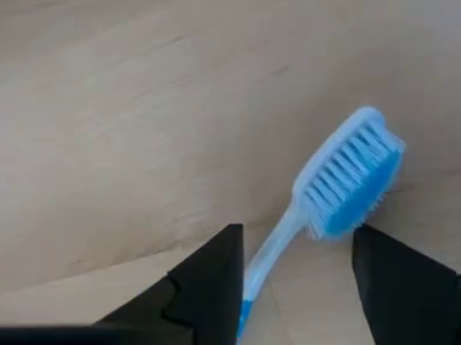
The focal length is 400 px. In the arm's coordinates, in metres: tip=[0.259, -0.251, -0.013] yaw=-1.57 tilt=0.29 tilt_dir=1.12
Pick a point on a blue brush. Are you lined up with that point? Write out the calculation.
Blue brush: at (343, 182)
Spot straight below the gripper: (305, 241)
Gap right in the image ≈ 0.010 m
Gap up in the image ≈ 0.018 m
Image right, in the arm's axes = (cos(yaw), sin(yaw)) = (cos(-1.57), sin(-1.57)) = (0.001, -1.000)
Image up, in the arm's axes = (-sin(yaw), cos(yaw)) = (1.000, 0.001)
Move = gap right * image right + gap up * image up = 0.010 * (0.001, -1.000) + 0.018 * (1.000, 0.001) = (0.018, -0.010) m
Goal = tip + move = (0.259, -0.251) + (0.018, -0.010) = (0.277, -0.261) m
Length of the move = sqrt(0.018^2 + (-0.010)^2) = 0.021 m
Lined up (within 0.02 m)? 0.021 >= 0.02, so no
